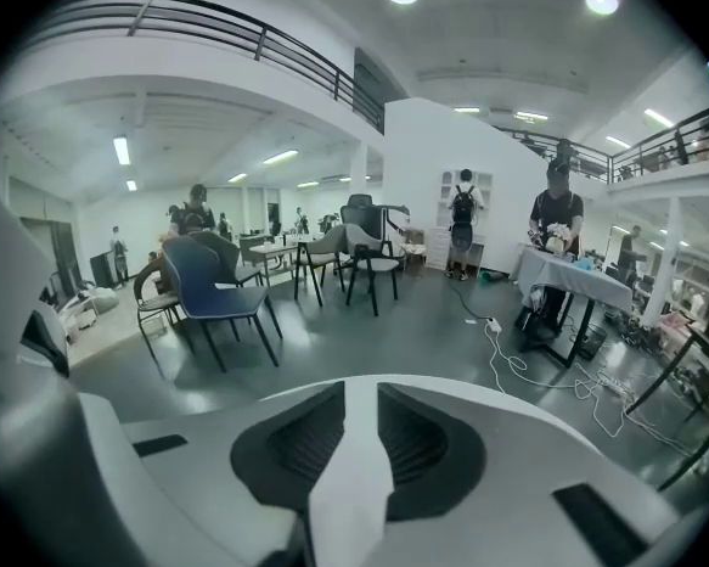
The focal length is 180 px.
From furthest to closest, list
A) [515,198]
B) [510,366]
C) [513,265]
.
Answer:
[513,265]
[515,198]
[510,366]

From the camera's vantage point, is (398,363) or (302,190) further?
(302,190)

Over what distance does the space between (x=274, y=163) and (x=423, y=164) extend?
387.6cm

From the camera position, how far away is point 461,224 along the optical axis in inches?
95.32

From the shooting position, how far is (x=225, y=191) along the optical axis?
4.770 m

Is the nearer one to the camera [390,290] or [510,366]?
[510,366]

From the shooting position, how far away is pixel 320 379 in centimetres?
101.0

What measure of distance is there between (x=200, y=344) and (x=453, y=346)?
202.8 cm

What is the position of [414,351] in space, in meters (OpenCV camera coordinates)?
(0.441, 0.498, 1.268)

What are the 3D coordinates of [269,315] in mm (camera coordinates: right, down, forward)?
(-819, 306, 1657)

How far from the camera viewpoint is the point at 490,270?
10.740 feet

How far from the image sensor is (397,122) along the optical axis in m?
3.352

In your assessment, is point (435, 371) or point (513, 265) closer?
point (435, 371)

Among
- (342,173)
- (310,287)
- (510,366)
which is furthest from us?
(342,173)

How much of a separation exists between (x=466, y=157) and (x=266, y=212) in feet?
17.125

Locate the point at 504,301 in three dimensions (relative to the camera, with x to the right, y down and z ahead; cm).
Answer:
(205.5, 22.7, 209.8)

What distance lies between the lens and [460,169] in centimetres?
299.3

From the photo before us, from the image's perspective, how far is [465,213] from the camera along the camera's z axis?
2352 mm

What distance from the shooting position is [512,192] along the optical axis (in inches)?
103.81

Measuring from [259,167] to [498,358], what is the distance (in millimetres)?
6253

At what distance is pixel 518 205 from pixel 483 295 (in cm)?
215.4

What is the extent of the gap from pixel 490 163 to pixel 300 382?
174.52 inches

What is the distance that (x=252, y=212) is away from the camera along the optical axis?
16.160ft
